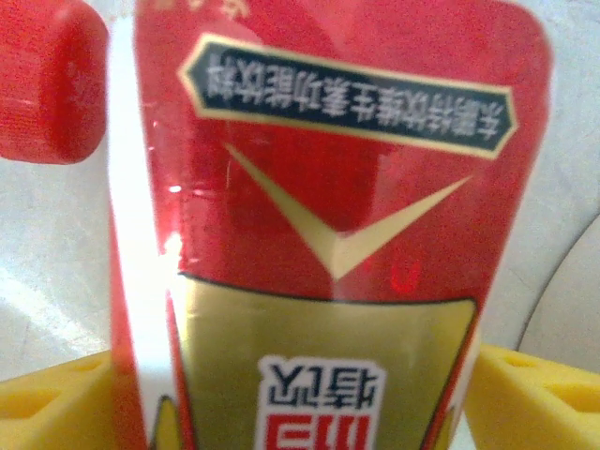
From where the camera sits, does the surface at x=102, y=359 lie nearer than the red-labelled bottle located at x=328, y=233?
No.

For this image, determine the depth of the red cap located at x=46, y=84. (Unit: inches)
2.3

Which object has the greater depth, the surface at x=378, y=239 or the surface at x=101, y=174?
surface at x=101, y=174

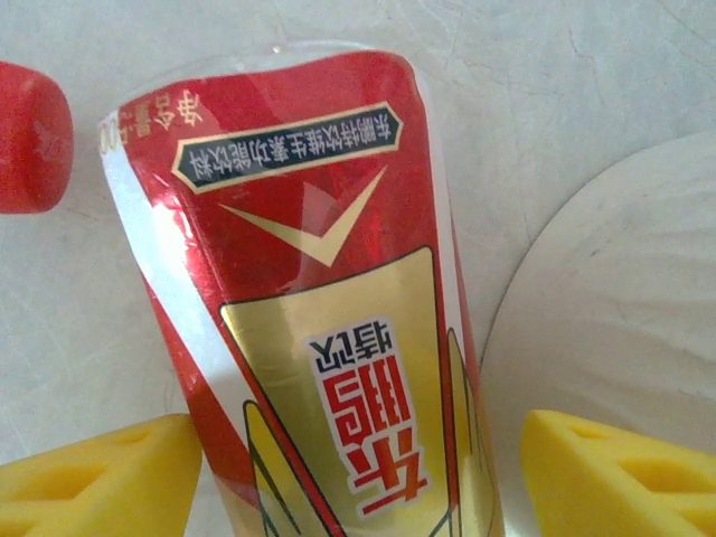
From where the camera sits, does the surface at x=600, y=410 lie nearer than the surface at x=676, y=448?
No.

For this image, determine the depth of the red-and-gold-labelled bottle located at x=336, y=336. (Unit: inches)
3.0

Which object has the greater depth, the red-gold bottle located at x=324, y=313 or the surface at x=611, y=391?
surface at x=611, y=391

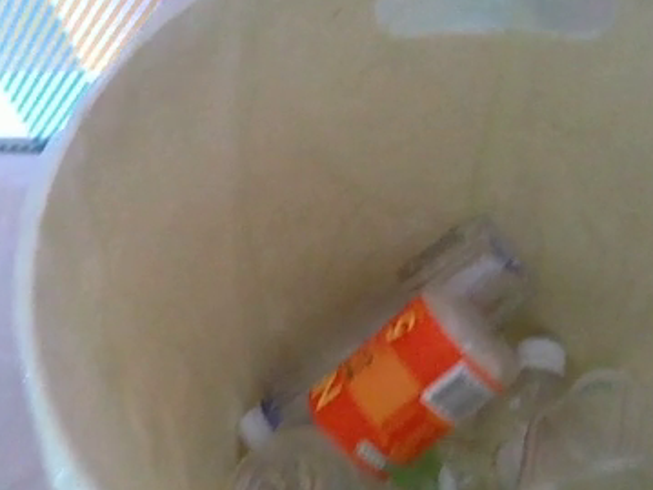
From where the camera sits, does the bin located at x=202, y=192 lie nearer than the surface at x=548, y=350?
Yes.

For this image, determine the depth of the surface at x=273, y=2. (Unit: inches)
11.0

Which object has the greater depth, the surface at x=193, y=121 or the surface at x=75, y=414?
surface at x=193, y=121

